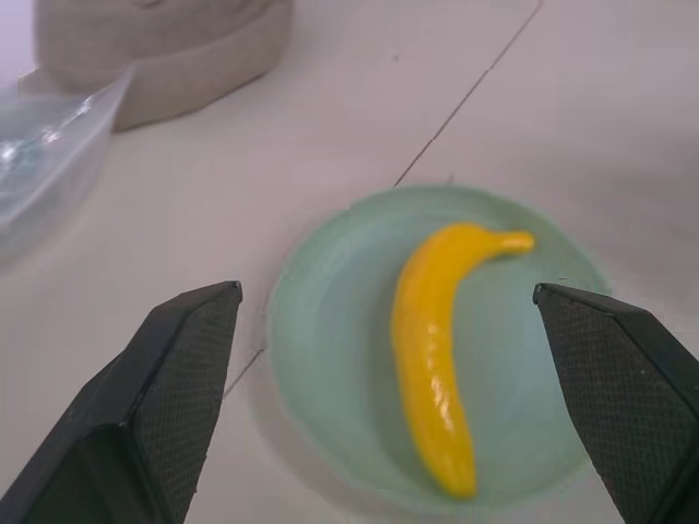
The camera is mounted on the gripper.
What's the camera depth reading for pixel x=252, y=104, in centimeters?
=> 39.4
Pixel x=296, y=484 or pixel x=217, y=352: which one is farther away from the camera?
=> pixel x=296, y=484
what depth is pixel x=194, y=411 at
Measure in centimeters.
=> 7.5
Is it pixel x=442, y=495 or pixel x=98, y=27 that's closer to the camera?
=> pixel x=442, y=495
Compute the depth of pixel x=210, y=18 in camera coordinates. Measure in centimeters.
=> 39.5
